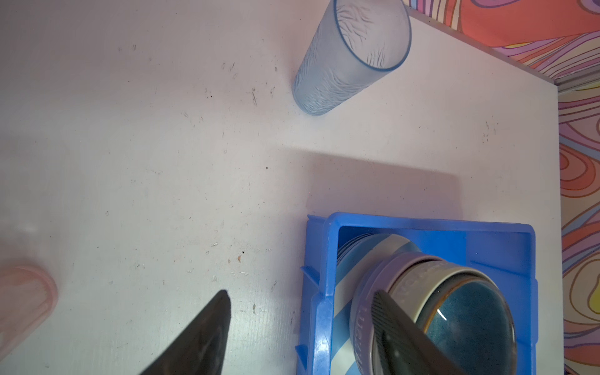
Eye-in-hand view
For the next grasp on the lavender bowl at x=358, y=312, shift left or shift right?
From what I can see, right.
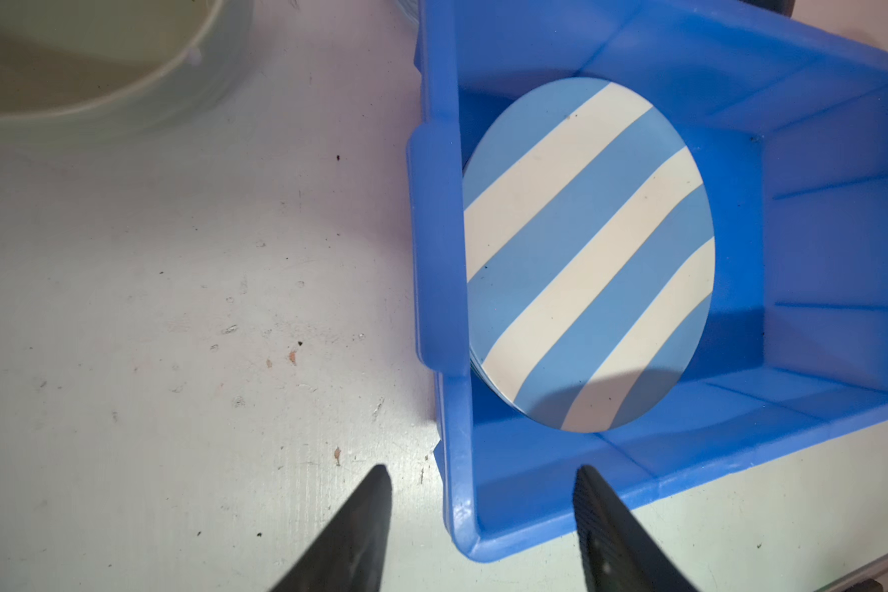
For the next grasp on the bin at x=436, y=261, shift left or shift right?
From what I can see, left.
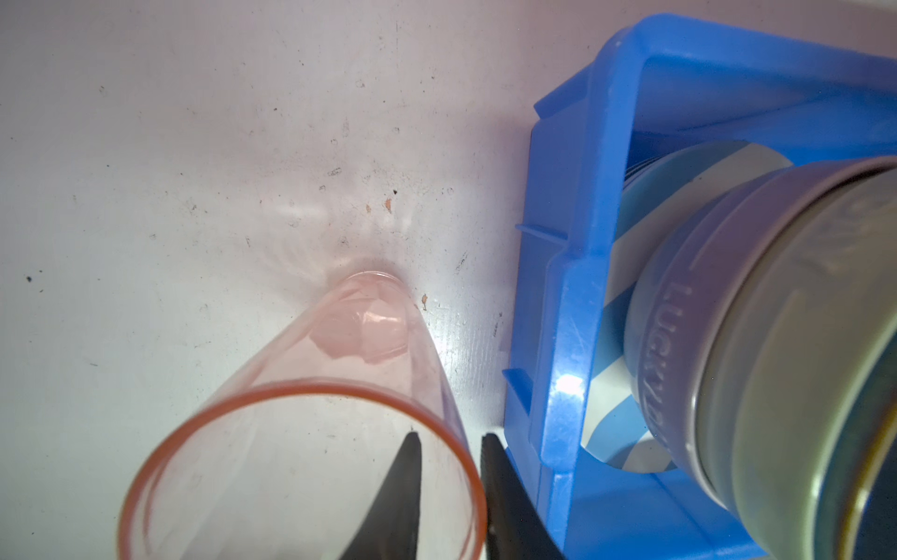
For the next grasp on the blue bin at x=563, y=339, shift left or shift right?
From what I can see, right.
